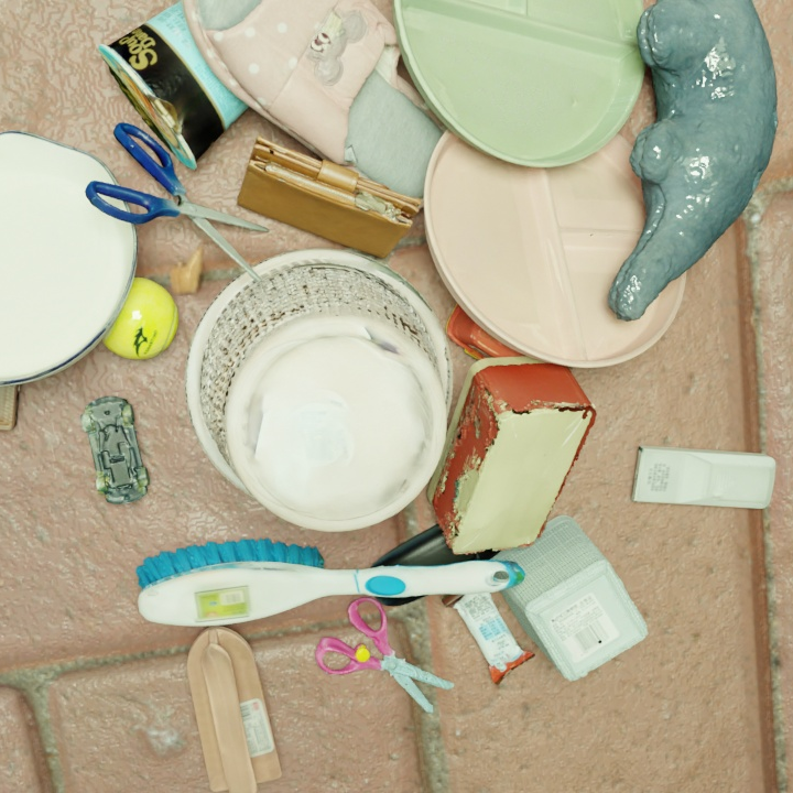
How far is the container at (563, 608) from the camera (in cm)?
84.9
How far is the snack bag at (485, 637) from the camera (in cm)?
89.4
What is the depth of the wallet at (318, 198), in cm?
78.0
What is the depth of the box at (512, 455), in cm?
79.7
